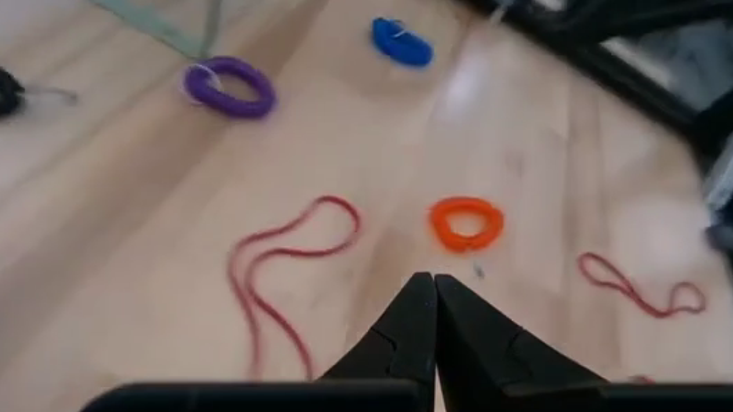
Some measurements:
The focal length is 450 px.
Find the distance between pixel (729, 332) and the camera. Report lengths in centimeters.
~35.7 cm.
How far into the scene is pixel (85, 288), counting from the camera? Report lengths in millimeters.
~195 mm.
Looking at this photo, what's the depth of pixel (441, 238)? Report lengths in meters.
~0.289 m.
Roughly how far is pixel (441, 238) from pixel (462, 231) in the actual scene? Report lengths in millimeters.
~20 mm.
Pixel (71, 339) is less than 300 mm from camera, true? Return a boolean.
True
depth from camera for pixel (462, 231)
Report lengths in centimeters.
~30.0 cm.
